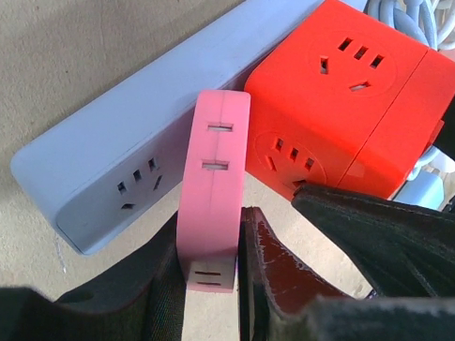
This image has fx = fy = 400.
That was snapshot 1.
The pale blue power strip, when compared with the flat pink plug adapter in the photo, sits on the left.
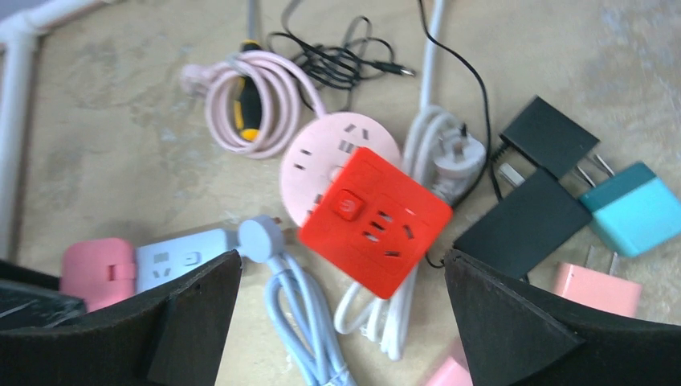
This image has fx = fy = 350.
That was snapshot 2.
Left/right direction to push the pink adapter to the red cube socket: right.
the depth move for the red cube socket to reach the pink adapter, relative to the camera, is farther
